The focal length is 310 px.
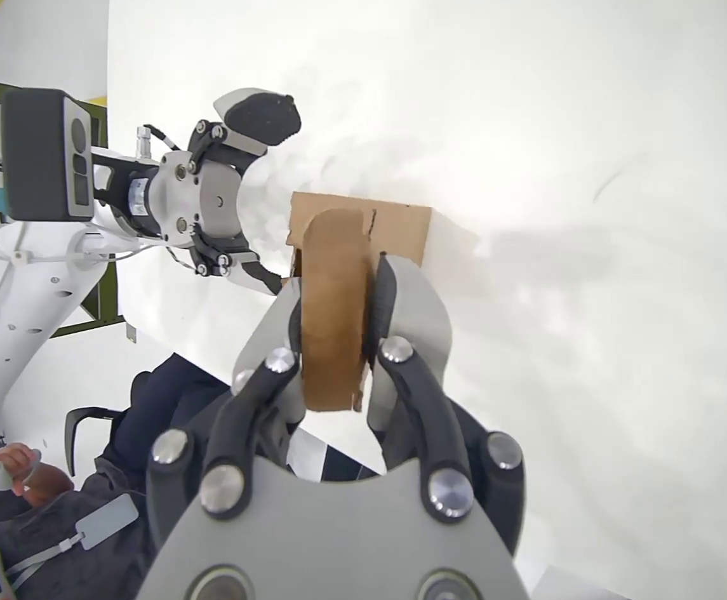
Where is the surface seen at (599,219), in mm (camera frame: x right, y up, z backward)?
(156, 53, -195)

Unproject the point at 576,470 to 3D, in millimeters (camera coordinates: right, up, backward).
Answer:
(167, -134, -239)

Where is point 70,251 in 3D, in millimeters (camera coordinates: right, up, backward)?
(-261, 42, -241)

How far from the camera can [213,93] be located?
0.312 meters

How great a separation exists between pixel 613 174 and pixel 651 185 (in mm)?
22

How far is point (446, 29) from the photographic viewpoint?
20.5 cm

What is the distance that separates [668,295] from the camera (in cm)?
18.6

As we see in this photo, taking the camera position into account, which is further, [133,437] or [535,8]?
[133,437]

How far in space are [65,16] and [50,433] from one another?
338.3 cm

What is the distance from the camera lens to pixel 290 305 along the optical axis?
108mm

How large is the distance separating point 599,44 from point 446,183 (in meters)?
0.127

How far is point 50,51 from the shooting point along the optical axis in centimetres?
155.5

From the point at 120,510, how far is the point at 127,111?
76.3 centimetres

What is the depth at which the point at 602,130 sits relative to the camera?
18.1 centimetres

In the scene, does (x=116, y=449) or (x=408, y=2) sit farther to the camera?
(x=116, y=449)

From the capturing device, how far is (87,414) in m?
0.728

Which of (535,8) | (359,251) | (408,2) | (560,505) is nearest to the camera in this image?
(359,251)

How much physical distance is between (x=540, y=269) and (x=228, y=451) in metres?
0.226

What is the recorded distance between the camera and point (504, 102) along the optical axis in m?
0.202

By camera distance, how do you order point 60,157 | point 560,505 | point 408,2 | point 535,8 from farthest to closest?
point 560,505, point 408,2, point 535,8, point 60,157

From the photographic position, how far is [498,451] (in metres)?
0.070

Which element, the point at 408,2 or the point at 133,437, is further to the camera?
the point at 133,437

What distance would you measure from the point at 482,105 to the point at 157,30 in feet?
1.401
